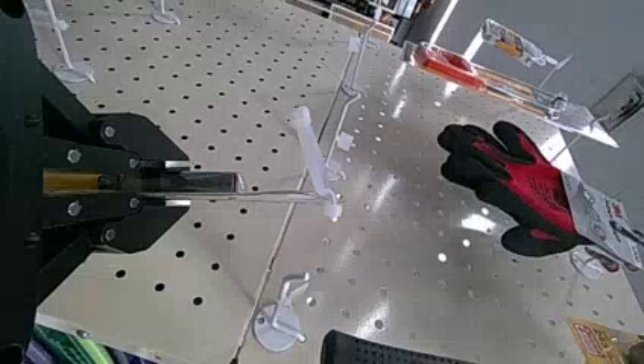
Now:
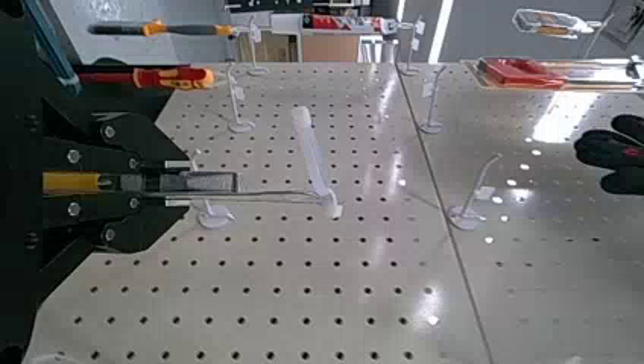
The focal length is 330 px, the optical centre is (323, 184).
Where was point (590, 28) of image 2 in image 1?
[544, 61]
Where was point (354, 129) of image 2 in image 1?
[277, 64]
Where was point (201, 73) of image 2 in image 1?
out of view
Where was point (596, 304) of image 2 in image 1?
[401, 281]
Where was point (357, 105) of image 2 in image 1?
[296, 48]
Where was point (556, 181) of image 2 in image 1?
[440, 176]
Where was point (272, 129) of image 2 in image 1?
[195, 33]
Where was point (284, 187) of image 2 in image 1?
[168, 79]
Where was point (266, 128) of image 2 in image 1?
[190, 29]
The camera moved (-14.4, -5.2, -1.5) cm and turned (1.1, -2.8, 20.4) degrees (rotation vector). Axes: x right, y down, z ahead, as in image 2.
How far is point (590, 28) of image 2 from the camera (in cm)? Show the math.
Same point in image 1: (544, 61)
Lens distortion: small
Corrected for the turn = (544, 61) rotated by (-1.1, 2.8, -20.4) degrees = (508, -9)
Disparity in x = 508 − 590 = -82 px
Pixels from centre = 508 − 323 = 185 px
Depth = (focal length × move right − pixels from centre × move ahead) / disparity = (330 × (-14.4) − 185 × (-1.5)) / (-82) = (-4752 − (-277.5)) / (-82) = -4474.5 / (-82) = 54.6 cm
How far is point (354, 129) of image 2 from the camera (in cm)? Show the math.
Same point in image 1: (277, 64)
Lens distortion: small
Corrected for the turn = (277, 64) rotated by (-1.1, 2.8, -20.4) degrees = (256, 92)
Disparity in x = 256 − 354 = -98 px
Pixels from centre = 256 − 323 = -67 px
Depth = (focal length × move right − pixels from centre × move ahead) / disparity = (330 × (-14.4) − (-67) × (-1.5)) / (-98) = (-4752 − 100.5) / (-98) = -4852.5 / (-98) = 49.5 cm
